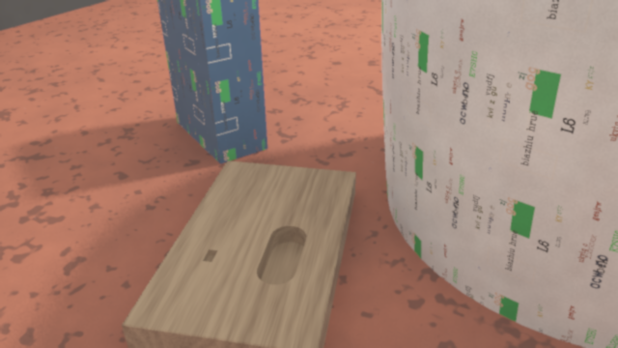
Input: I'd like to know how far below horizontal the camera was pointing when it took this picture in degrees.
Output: 32 degrees
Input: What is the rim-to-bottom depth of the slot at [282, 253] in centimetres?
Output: 1 cm
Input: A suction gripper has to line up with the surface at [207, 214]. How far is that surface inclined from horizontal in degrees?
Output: 0 degrees
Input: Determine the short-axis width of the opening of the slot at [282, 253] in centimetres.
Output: 2 cm
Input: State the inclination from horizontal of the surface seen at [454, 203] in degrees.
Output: 84 degrees
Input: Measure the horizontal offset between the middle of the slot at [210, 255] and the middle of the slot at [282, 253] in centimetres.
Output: 4 cm
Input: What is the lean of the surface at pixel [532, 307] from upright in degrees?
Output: 7 degrees
